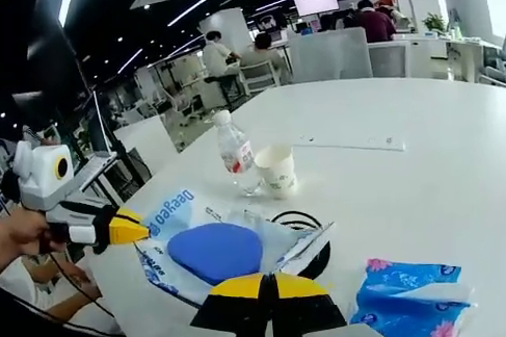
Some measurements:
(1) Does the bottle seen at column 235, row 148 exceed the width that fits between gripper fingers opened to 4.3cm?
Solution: yes
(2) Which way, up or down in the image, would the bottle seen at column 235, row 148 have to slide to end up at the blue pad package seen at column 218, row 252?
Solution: down
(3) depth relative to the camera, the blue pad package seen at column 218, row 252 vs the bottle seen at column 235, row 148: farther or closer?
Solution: closer
